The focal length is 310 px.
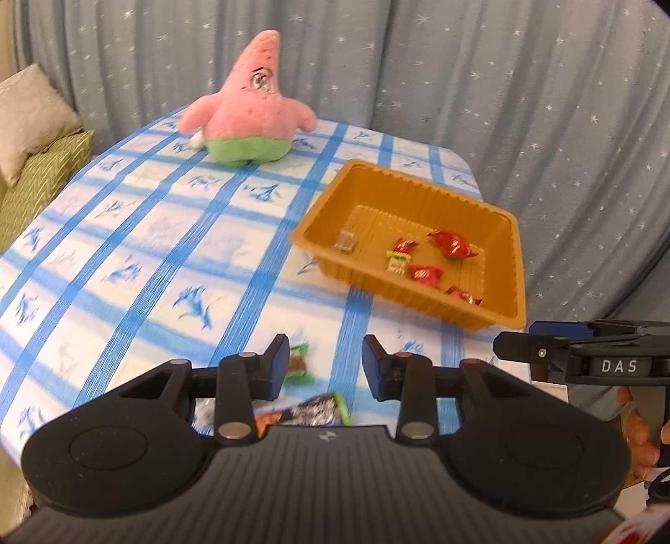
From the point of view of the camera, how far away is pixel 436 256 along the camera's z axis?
426mm

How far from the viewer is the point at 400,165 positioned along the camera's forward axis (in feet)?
2.02

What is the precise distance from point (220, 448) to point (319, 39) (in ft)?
2.78

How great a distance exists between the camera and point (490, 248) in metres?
0.43

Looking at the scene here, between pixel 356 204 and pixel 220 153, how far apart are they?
24.9 centimetres

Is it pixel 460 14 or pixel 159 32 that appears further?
pixel 159 32

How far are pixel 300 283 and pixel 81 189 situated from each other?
47.1 cm

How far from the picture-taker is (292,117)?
0.51m

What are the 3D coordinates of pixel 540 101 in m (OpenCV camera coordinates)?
(0.588, -0.448, 0.621)

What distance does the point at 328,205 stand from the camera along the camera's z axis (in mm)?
383

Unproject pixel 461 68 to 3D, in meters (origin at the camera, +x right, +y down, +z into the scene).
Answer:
(0.333, -0.486, 0.610)

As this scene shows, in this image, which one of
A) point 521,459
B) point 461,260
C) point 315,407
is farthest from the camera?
point 461,260

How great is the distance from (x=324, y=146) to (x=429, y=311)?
440mm

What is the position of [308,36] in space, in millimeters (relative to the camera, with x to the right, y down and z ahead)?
(-48, -605, 665)

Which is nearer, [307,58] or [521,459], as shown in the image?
[521,459]

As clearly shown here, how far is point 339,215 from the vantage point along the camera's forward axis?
42.6cm

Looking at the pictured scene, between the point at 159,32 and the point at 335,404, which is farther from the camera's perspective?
the point at 159,32

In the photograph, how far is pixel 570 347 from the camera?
13.1cm

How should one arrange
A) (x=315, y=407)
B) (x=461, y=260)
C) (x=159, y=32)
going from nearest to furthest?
(x=315, y=407), (x=461, y=260), (x=159, y=32)

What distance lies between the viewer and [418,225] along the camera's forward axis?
0.47 metres

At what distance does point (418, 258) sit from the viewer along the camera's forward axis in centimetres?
42.0

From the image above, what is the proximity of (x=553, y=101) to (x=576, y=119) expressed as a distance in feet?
0.33

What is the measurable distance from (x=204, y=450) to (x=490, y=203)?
3.377 ft
